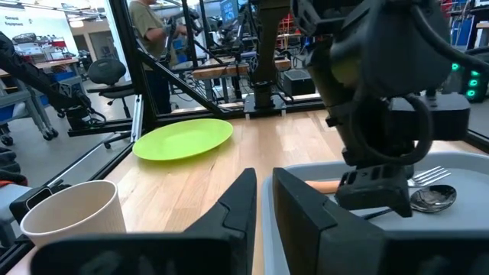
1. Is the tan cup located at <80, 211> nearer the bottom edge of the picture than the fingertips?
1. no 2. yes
2
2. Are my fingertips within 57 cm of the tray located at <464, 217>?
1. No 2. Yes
2
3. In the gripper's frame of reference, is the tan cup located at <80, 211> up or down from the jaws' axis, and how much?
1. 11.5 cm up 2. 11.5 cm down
2
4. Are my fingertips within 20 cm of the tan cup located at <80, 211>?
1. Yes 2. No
2
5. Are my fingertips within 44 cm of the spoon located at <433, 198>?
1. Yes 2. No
1
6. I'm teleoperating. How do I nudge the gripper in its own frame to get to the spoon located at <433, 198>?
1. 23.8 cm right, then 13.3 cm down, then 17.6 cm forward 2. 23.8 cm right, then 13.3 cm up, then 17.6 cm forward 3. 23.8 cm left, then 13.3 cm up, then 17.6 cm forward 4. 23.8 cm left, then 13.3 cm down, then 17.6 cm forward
1
